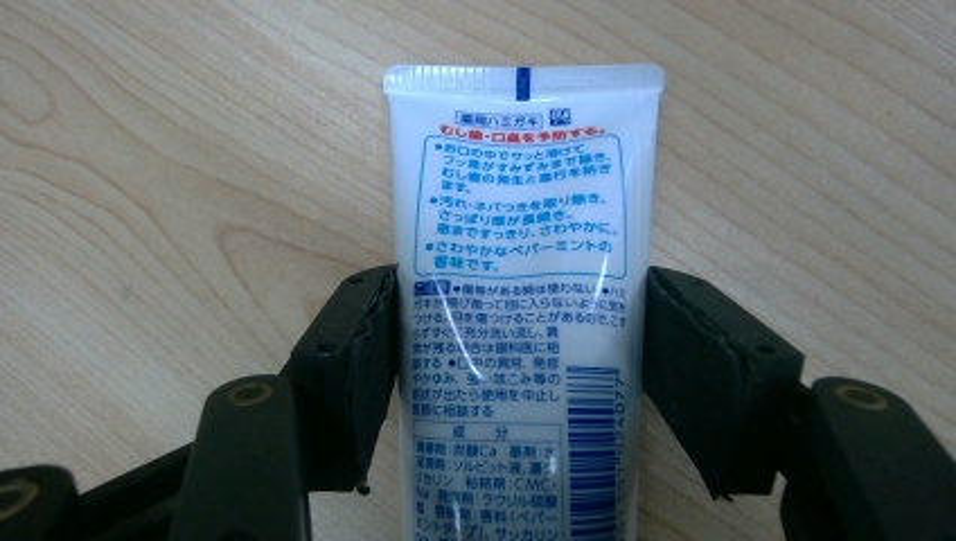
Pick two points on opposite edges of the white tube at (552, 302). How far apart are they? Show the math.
True size ≈ 4.1 cm
Opposite edges: (402, 302), (643, 302)
Apparent size = 643 − 402 = 241 px
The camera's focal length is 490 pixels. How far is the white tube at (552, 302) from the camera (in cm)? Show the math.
Distance = focal length × true size ÷ apparent size = 490 × 4.1 ÷ 241 = 8.3 cm
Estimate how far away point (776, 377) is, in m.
0.064
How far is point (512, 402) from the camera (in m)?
0.084
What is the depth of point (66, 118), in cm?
11.9
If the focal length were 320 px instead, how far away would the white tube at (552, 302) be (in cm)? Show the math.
Distance = focal length × true size ÷ apparent size = 320 × 4.1 ÷ 241 = 5.4 cm
